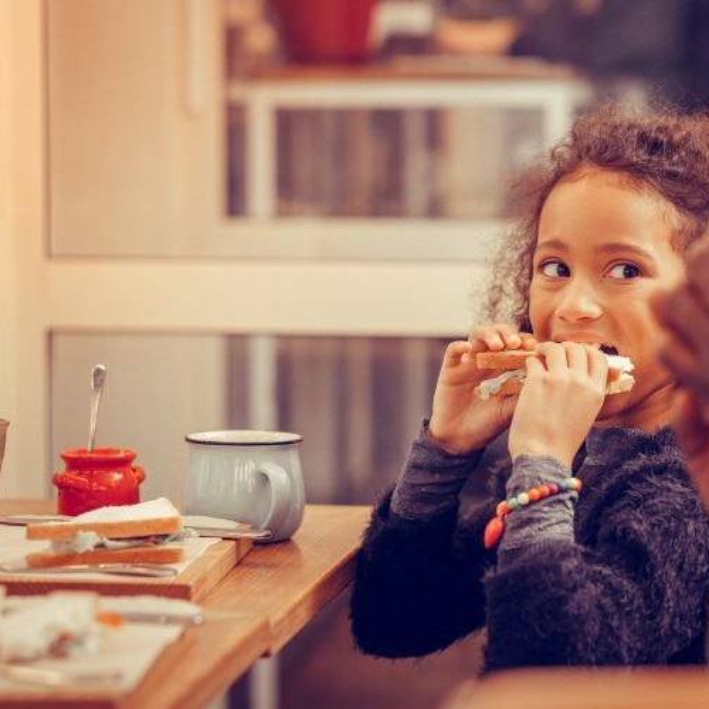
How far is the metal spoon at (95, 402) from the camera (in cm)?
190.0
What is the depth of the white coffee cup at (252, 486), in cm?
185.8
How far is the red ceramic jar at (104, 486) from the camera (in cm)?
185.6
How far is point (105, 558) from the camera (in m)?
1.71
